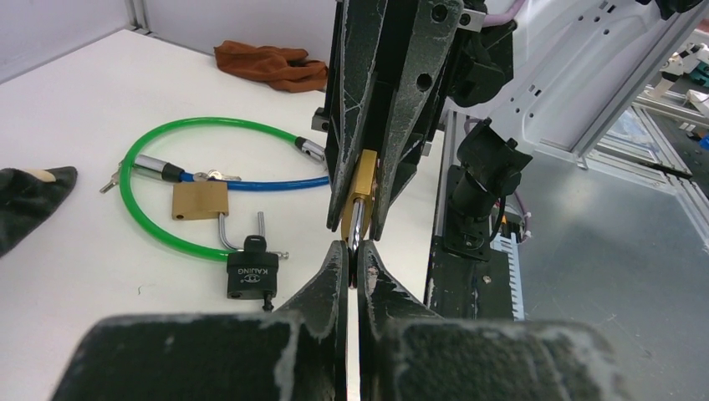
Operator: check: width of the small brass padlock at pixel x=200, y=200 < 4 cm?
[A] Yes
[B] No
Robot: B
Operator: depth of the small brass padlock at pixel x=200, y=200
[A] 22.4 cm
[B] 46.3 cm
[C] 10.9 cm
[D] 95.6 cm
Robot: B
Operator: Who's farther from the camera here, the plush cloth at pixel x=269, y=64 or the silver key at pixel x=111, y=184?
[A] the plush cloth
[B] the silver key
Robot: A
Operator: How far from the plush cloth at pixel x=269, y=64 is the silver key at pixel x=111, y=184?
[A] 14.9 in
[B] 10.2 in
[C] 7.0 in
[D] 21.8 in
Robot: A
